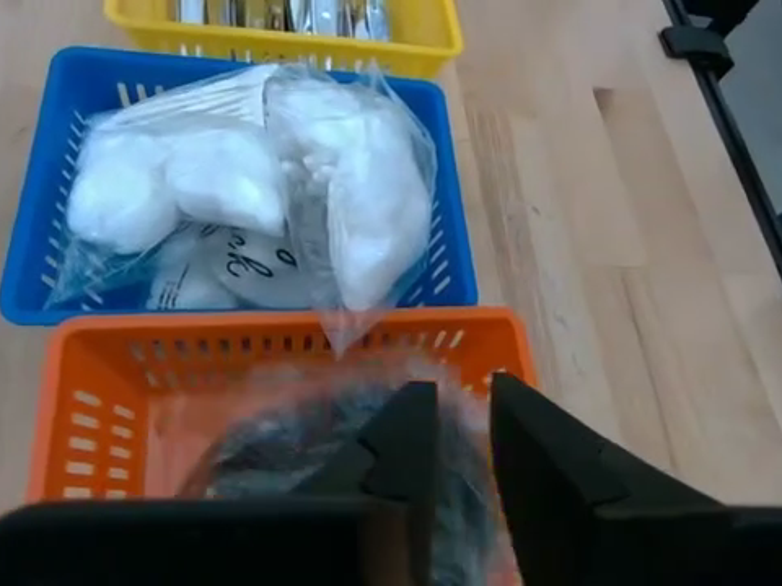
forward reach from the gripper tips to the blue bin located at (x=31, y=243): 7 centimeters
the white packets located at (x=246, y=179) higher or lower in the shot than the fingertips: higher
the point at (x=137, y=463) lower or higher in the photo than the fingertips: lower
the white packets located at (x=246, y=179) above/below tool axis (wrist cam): 3 centimeters up
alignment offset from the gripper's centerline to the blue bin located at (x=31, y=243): 13 centimeters left, then 1 centimeter up
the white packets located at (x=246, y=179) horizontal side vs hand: left
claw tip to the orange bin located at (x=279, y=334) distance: 9 centimeters
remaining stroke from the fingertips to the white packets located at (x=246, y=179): 8 centimeters
